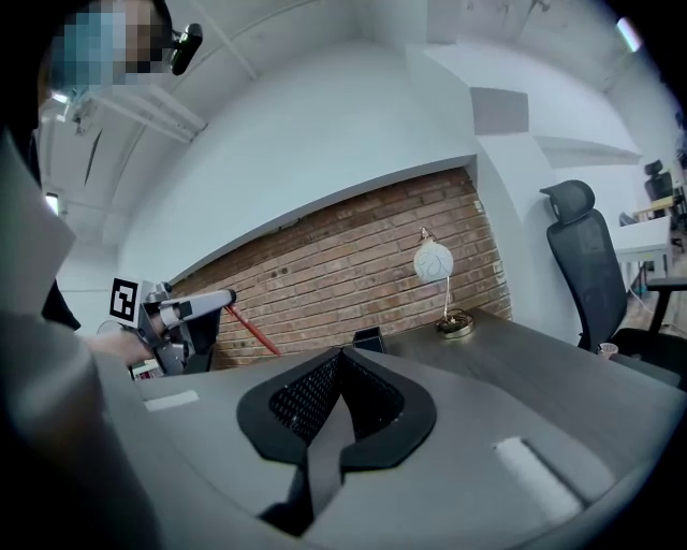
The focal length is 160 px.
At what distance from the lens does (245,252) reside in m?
0.889

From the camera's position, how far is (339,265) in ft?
2.521

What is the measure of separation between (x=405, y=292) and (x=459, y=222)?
1.386ft

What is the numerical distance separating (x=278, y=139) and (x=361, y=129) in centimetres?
45.8

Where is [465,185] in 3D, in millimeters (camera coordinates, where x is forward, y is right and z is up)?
(642, 595, 415)

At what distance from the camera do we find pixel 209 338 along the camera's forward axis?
0.209m

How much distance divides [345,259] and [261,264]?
48.8cm

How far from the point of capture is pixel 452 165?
0.598 meters

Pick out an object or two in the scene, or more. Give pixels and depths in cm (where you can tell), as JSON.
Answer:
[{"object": "marker", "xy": [251, 331]}, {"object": "pen holder", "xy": [368, 339], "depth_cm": 45.9}]

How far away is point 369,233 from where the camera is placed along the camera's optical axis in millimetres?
742

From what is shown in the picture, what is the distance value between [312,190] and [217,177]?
75.8 centimetres

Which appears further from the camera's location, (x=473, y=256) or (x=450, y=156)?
(x=473, y=256)

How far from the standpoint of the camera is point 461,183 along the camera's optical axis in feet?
2.123

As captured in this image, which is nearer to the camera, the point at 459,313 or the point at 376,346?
the point at 376,346

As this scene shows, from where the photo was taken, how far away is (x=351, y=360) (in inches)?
3.65

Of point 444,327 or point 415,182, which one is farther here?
point 415,182

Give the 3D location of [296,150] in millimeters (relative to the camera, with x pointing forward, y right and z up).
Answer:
(688, -243, 591)

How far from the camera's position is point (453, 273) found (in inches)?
25.85
